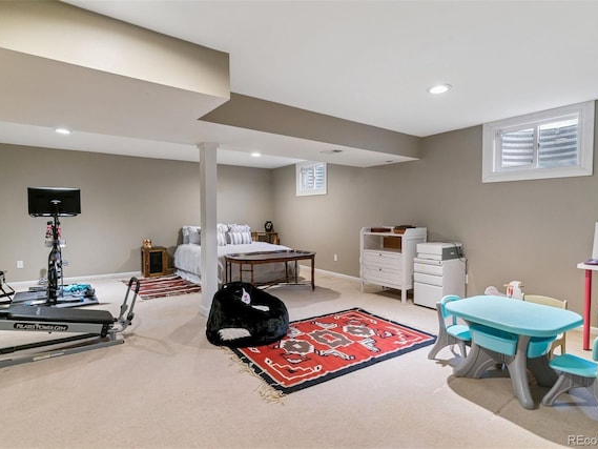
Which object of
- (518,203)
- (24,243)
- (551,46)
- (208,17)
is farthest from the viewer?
(24,243)

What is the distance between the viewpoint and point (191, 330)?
11.3 feet

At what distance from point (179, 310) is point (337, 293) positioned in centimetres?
235

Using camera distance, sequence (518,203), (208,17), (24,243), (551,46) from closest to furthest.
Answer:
(208,17)
(551,46)
(518,203)
(24,243)

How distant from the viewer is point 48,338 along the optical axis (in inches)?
128

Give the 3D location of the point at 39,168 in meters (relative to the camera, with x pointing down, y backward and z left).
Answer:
(-0.99, -5.63, 4.60)

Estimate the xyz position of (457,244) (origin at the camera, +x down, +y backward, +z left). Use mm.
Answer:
(274, -4351, -2182)

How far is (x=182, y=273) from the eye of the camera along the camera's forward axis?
6.40m

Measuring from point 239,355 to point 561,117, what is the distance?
164 inches

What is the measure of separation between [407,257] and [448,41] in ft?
9.88

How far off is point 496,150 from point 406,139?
1.16 metres

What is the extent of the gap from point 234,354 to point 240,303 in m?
0.49

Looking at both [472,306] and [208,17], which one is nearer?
[208,17]

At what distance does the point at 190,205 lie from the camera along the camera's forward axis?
7.18 m

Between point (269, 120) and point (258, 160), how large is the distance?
12.4 feet

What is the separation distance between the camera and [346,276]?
20.1ft

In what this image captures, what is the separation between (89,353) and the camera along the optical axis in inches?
112

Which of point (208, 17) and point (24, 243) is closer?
point (208, 17)

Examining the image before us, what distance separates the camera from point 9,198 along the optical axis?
542 cm

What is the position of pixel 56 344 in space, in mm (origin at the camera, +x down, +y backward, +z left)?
(1159, -3071, 2348)

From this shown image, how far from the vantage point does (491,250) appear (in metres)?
4.08

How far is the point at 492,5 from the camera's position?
68.7 inches
